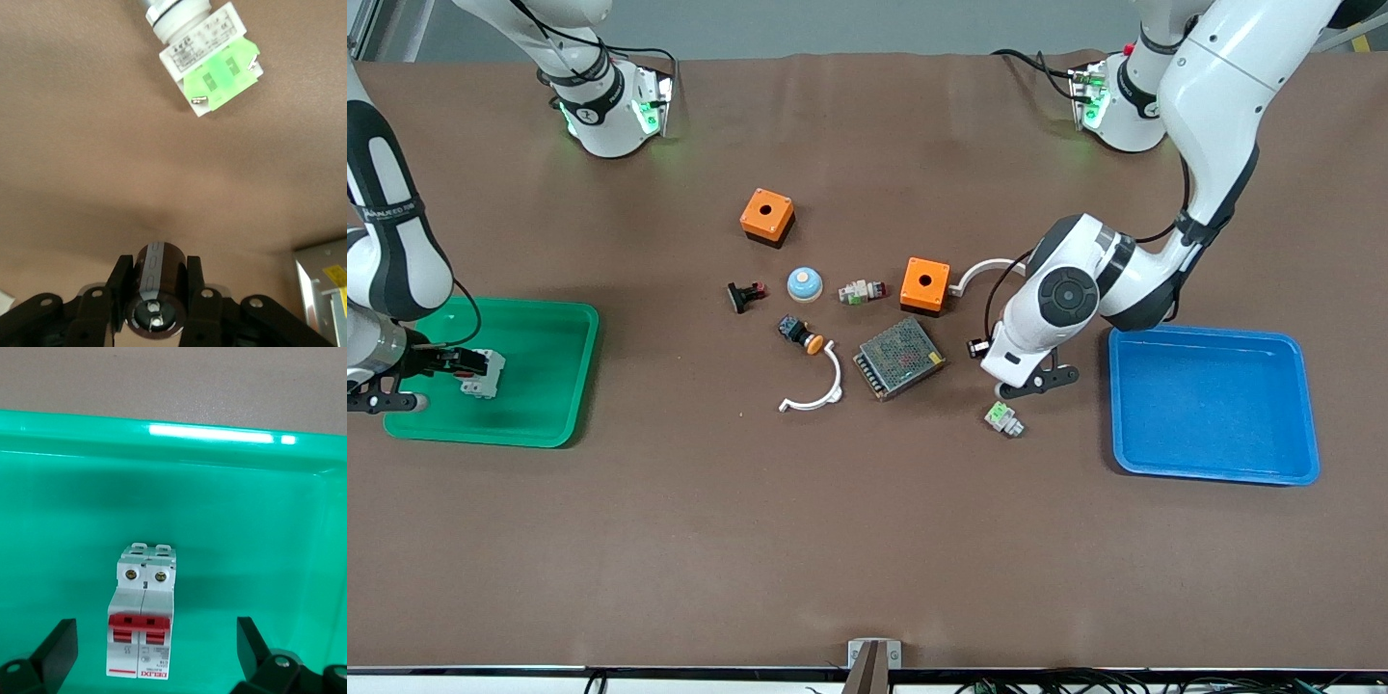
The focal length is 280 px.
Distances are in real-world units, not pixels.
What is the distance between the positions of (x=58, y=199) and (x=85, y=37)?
0.094m

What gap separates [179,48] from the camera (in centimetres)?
11.9

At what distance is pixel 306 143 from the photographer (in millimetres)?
162

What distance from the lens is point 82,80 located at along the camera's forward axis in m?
0.152

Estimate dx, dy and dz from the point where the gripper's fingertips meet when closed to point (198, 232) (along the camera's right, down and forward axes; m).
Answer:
(0.025, -0.026, 0.017)

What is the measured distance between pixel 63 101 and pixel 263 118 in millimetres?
112

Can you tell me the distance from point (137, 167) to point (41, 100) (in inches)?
2.53

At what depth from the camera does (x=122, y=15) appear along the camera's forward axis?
14.2 cm

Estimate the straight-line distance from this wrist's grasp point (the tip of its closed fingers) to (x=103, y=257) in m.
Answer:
0.045

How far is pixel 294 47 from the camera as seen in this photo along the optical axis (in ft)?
0.478

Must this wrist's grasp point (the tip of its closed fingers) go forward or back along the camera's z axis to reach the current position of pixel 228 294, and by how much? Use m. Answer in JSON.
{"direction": "forward", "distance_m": 0.021}

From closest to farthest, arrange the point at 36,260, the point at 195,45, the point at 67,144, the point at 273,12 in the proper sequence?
1. the point at 195,45
2. the point at 273,12
3. the point at 67,144
4. the point at 36,260

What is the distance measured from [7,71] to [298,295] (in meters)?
0.232

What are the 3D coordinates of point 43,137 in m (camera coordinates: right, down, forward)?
(-0.075, -0.021, 0.161)

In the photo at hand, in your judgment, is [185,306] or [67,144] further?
[67,144]

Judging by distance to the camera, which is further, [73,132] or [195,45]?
[73,132]

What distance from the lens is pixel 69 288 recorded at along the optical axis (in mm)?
194

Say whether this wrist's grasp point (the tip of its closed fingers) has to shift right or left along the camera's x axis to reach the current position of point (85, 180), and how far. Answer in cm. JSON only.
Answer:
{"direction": "left", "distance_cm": 4.4}

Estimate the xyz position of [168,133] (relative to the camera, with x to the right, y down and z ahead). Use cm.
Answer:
(-0.3, -2.3, 16.0)

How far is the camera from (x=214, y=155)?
16.5cm

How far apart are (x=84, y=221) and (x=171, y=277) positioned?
0.073 m

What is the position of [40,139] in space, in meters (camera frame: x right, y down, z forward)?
(-0.077, -0.020, 0.162)

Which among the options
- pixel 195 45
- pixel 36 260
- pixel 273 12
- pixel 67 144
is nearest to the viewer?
pixel 195 45

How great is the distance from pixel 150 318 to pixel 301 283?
0.110 m

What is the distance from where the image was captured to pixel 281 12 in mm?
141

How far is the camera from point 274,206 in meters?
0.175

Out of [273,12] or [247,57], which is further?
[273,12]
